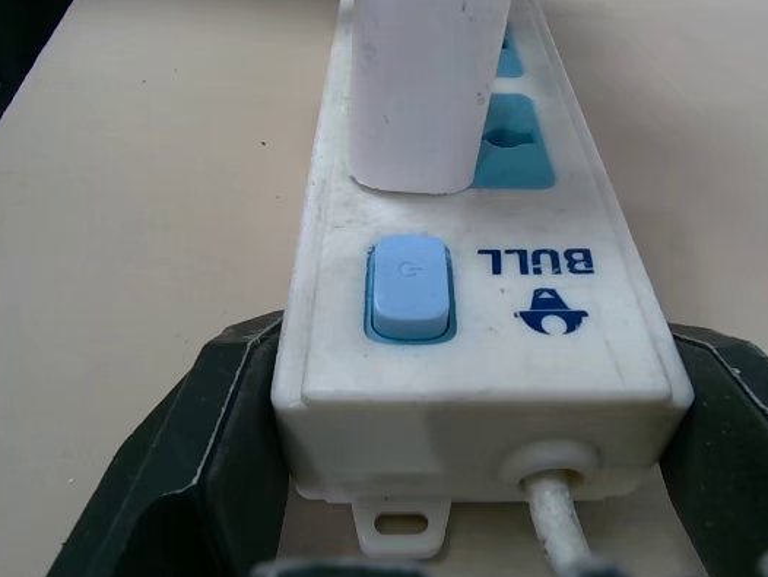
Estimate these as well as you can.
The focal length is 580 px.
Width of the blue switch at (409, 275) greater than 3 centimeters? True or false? False
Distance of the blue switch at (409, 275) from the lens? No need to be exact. Roughly 8 centimeters from the viewpoint.
